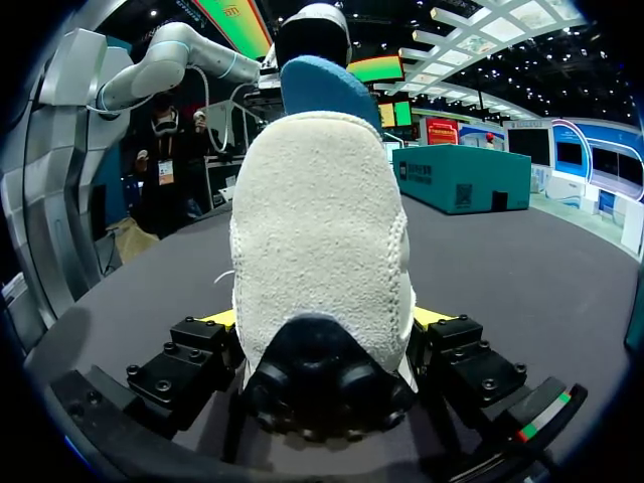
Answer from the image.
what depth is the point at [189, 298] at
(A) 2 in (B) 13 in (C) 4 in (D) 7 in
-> D
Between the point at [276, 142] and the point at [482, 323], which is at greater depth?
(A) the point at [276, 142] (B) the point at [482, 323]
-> B
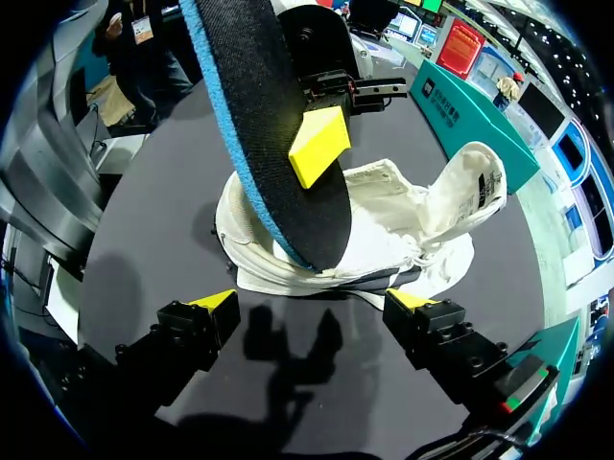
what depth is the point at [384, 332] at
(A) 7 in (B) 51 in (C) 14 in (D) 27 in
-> A
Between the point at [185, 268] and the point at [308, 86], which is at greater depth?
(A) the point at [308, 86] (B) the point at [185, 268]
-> B
